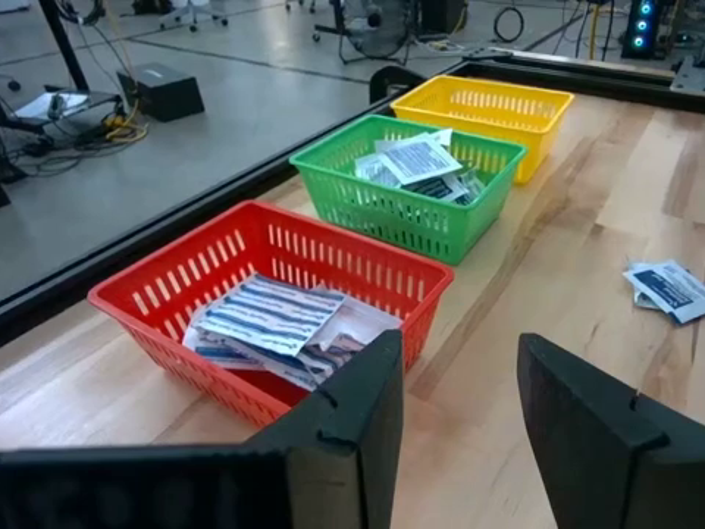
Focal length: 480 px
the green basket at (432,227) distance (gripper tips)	8.7 inches
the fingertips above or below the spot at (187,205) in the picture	below
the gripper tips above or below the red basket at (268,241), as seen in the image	below
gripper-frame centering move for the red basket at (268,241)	4.4 inches left / 1.3 inches down
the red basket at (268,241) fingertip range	9.1 inches
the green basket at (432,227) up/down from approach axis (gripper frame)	1.1 inches down
